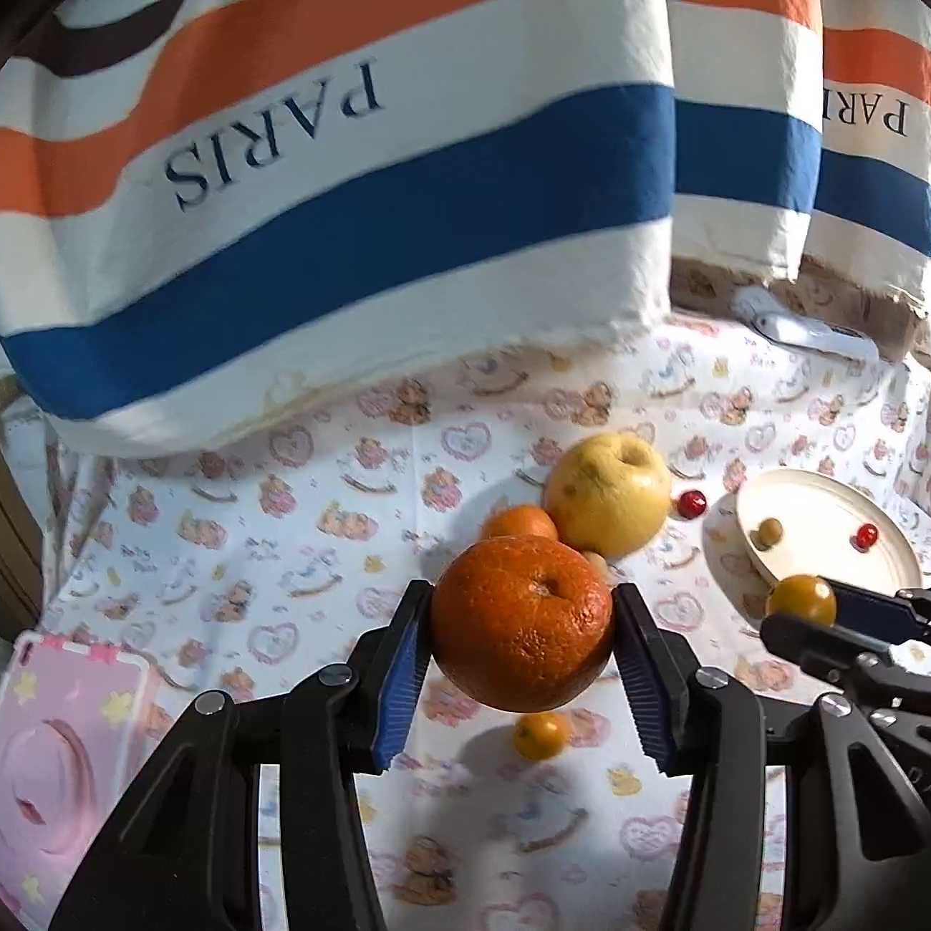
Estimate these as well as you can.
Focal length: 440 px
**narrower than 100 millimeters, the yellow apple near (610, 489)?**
yes

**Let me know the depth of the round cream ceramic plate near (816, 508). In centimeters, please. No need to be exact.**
Roughly 35 centimeters from the viewpoint.

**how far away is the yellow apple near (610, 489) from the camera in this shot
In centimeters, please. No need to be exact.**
27 centimeters or so.

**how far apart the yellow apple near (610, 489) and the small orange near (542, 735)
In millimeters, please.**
Approximately 151 millimeters.

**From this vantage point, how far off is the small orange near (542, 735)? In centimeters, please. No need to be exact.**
About 18 centimeters.

